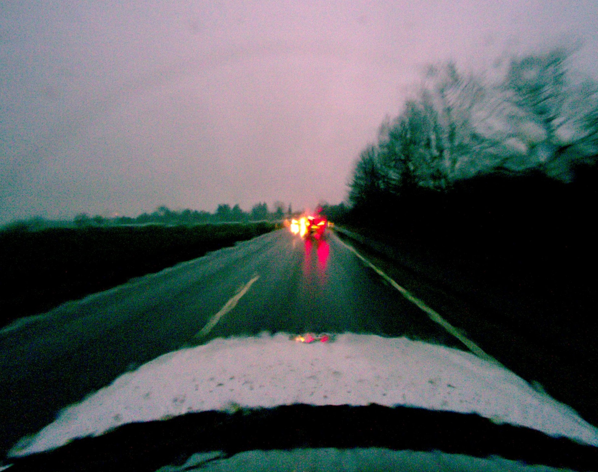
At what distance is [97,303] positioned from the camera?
647 centimetres

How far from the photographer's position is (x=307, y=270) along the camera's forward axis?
8.95 meters

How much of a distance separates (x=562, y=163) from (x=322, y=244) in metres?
15.3

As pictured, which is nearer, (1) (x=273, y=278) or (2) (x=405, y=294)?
(2) (x=405, y=294)

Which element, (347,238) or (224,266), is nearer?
(224,266)

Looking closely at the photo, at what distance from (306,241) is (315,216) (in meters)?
2.04

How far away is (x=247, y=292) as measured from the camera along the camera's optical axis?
685cm

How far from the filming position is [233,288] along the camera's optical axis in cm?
684

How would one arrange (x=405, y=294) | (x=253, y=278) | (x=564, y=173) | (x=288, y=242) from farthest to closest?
(x=288, y=242)
(x=564, y=173)
(x=253, y=278)
(x=405, y=294)

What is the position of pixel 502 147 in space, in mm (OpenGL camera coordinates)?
(9821, 4232, -14377)

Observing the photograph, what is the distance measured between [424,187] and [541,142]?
8.11 meters

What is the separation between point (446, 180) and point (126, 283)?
700 inches

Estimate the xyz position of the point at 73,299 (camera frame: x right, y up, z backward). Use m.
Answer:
(-4.86, -1.34, -6.96)

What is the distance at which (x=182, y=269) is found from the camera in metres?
10.6

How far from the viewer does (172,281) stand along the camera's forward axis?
8249 mm

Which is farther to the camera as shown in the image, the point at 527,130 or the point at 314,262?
the point at 314,262

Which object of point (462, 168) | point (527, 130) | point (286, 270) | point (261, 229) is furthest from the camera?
point (261, 229)

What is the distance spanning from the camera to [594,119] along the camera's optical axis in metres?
11.4

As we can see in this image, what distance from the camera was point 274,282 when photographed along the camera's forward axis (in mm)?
7187

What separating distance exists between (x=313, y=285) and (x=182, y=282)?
3417mm

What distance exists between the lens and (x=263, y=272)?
343 inches

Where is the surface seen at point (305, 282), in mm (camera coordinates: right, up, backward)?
(154, -1059, -7321)

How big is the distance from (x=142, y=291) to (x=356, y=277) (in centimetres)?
503
